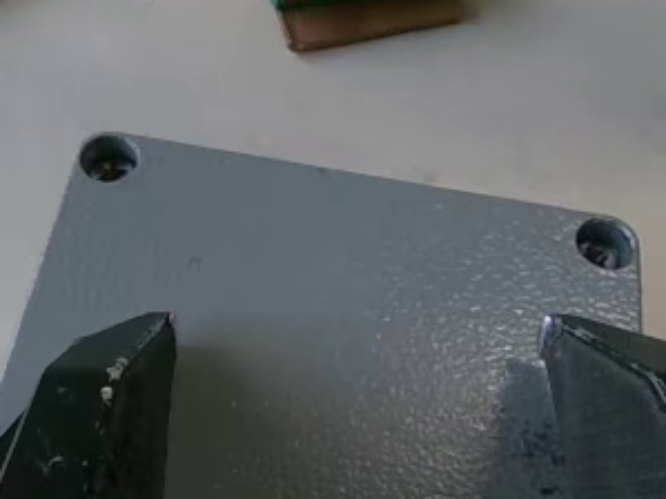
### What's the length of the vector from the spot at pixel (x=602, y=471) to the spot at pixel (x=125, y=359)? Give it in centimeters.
approximately 4.6 centimeters

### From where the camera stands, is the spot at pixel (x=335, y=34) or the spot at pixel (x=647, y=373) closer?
the spot at pixel (x=647, y=373)

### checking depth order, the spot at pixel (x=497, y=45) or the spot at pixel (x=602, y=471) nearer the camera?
the spot at pixel (x=602, y=471)

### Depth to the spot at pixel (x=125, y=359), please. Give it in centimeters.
approximately 7.8 centimeters

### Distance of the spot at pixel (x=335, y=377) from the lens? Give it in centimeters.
approximately 9.8 centimeters

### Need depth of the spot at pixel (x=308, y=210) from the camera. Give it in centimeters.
approximately 10.8 centimeters

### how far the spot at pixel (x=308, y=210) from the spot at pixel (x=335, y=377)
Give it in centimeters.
approximately 2.2 centimeters

